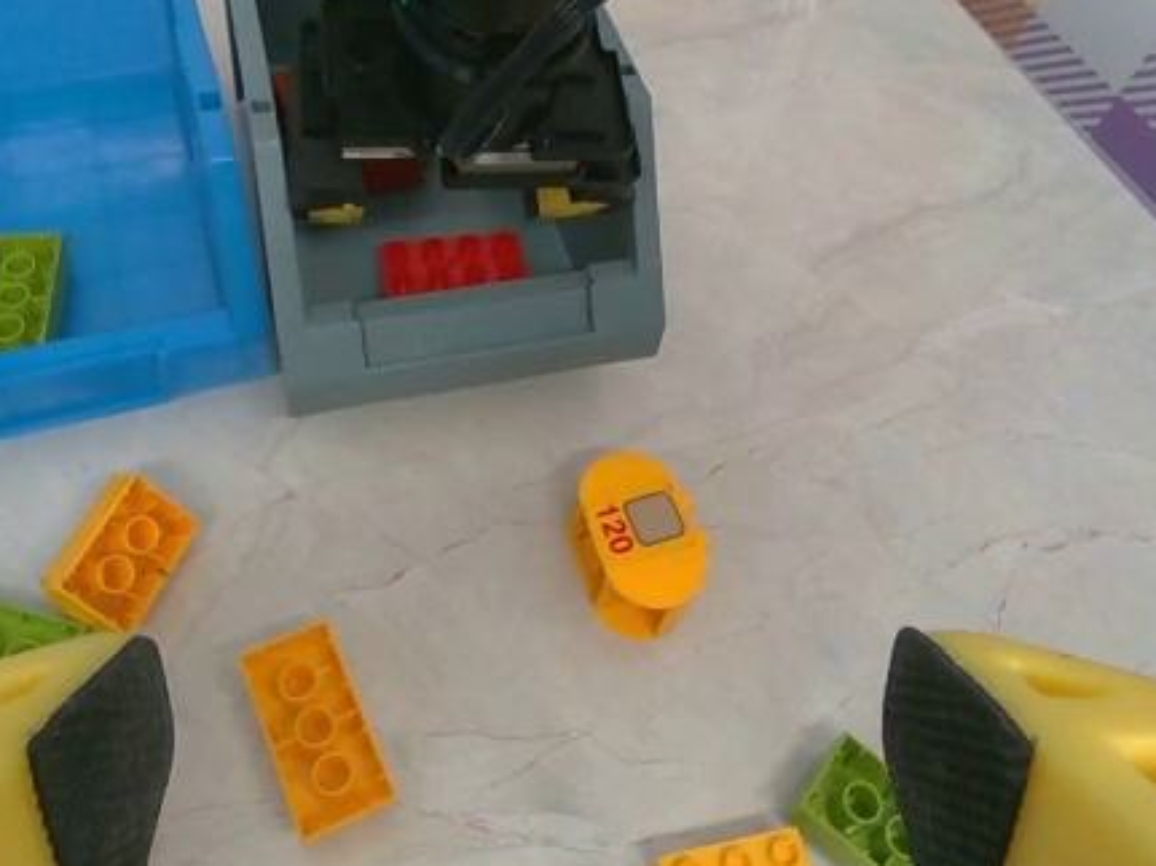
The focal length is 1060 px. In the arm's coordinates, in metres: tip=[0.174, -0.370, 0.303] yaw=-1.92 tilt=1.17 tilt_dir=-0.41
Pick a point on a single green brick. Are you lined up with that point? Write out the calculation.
Single green brick: at (12, 293)
Going straight down, the gripper lands: below the picture
Gap right in the picture ≈ -0.173 m
Gap up in the picture ≈ 0.249 m
Picture right, in the arm's axes = (cos(yaw), sin(yaw)) = (cos(-1.92), sin(-1.92)) = (-0.342, -0.940)
Picture up, in the arm's axes = (-sin(yaw), cos(yaw)) = (0.940, -0.342)
Move = gap right * picture right + gap up * picture up = -0.173 * (-0.342, -0.940) + 0.249 * (0.940, -0.342) = (0.293, 0.077) m
Goal = tip + move = (0.174, -0.370) + (0.293, 0.077) = (0.467, -0.293) m
Length of the move = sqrt(0.293^2 + 0.077^2) = 0.303 m
Lined up (within 0.02 m)? 0.303 >= 0.02, so no
